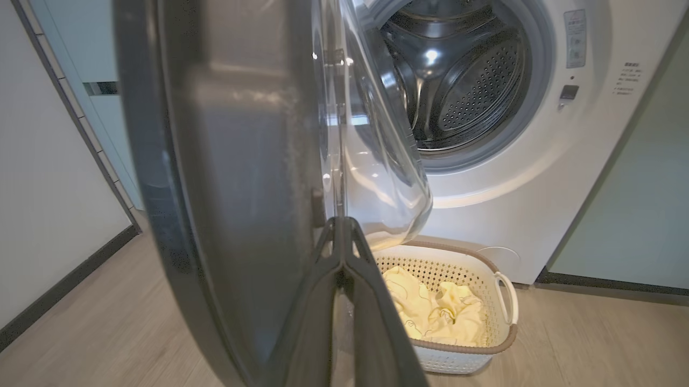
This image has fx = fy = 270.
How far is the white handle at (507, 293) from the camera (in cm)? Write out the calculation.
Real size ≈ 9.3 cm
Endpoints: (502, 273), (514, 323)
Size in the image = √((514 - 502)² + (323 - 273)²) = 51 px
Distance = focal length × real size / size in the image = 270 × 9.3 / 51 = 49.2 cm
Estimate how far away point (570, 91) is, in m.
0.396
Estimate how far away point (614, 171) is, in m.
0.432
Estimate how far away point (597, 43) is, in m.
0.348
